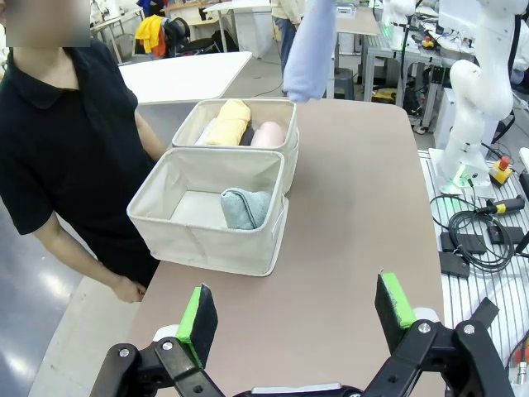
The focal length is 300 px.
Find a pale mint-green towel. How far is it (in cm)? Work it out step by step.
Location: (245, 208)
Edge pixels: (242, 228), (246, 191)
Apparent span = √((246 - 242)² + (228 - 191)²) = 37 px
True span ≈ 6.5 cm
Distance from the camera = focal length × true span / apparent span = 300 × 6.5 / 37 = 52.7 cm
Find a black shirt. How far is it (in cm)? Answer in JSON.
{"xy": [74, 159], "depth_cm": 54.7}
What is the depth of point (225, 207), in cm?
47.7
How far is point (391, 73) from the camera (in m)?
2.512
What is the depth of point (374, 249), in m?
0.594
